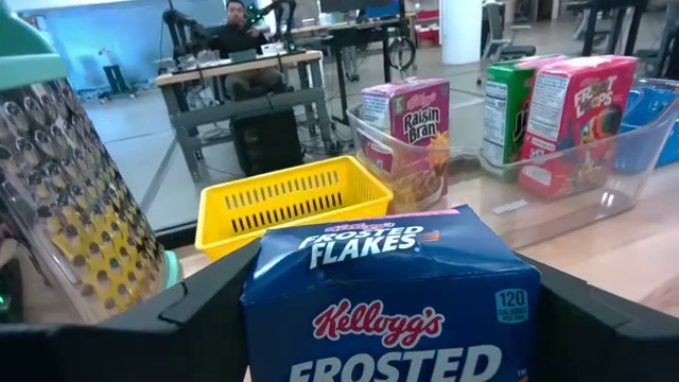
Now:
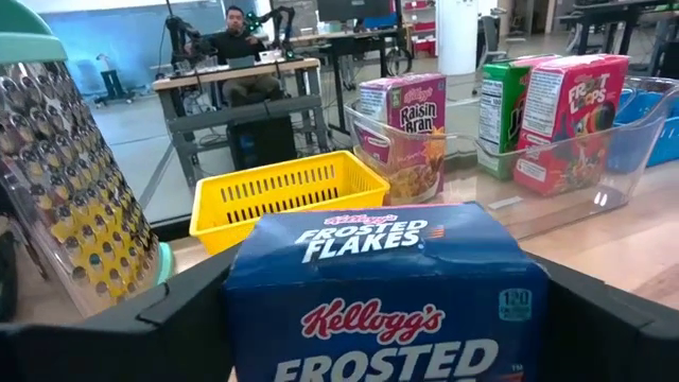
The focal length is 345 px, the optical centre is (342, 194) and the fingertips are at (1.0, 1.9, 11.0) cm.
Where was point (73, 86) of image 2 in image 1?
[76, 102]
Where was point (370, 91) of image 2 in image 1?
[373, 98]
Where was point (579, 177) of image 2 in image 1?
[585, 180]
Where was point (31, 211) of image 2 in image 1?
[38, 233]
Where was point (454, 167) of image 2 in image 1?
[458, 169]
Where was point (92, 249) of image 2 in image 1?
[100, 266]
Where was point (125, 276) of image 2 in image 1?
[133, 290]
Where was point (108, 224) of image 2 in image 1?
[115, 239]
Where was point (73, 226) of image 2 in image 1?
[80, 245]
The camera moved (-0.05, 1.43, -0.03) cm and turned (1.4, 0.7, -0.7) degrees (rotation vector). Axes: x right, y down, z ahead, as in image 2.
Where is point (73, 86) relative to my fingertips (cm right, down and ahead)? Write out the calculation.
In image 1: (76, 102)
Lens distortion: small
Corrected for the turn = (76, 102) rotated by (-1.4, -0.7, 0.7) degrees = (72, 107)
Disparity in y = 107 - 86 = 21 px
Pixels from centre = 107 - 194 = -87 px
Depth = (focal length * move down - pixels from centre * move ahead) / disparity = (345 * 1.43 - (-87) * (-0.03)) / 21 = (493.35 - 2.61) / 21 = 490.74 / 21 = 23.4 cm
Right of the camera ≈ -18.5 cm
Down from the camera ≈ -7.4 cm
From the fingertips = (right, down, depth) - fingertips = (-18.5, -7.4, 23.4) - (1.0, 1.9, 11.0) = (-19.5, -9.3, 12.4) cm
If I closed now, would that point be between the fingertips? no
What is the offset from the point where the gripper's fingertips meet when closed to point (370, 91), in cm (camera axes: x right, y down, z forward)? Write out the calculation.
In image 1: (373, 98)
Lens distortion: small
Corrected for the turn = (373, 98) rotated by (-1.4, -0.7, 0.7) degrees = (370, 107)
Disparity in y = 107 - 91 = 16 px
Pixels from centre = 107 - 194 = -87 px
Depth = (focal length * move down - pixels from centre * move ahead) / disparity = (345 * 1.43 - (-87) * (-0.03)) / 16 = (493.35 - 2.61) / 16 = 490.74 / 16 = 30.7 cm
Right of the camera = (x - centre x) * depth / focal length = (370 - 342) * 30.7 / 345 = 2.5 cm
Down from the camera = (y - centre y) * depth / focal length = (91 - 194) * 30.7 / 345 = -9.2 cm
From the fingertips = (right, down, depth) - fingertips = (2.5, -9.2, 30.7) - (1.0, 1.9, 11.0) = (1.5, -11.1, 19.7) cm
If I closed now, would that point be between the fingertips? no
